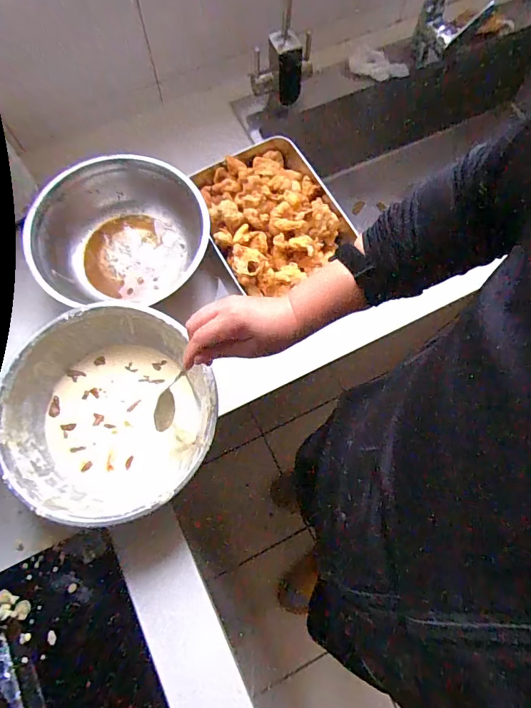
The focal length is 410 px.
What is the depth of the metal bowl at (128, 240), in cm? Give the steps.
Opposite edges: (22, 230), (210, 230)
Real span ≈ 27.4 cm
Span in pixels = 210 − 22 = 188 px
Distance from the camera = focal length × real span ÷ span in pixels = 410 × 27.4 ÷ 188 = 59.8 cm
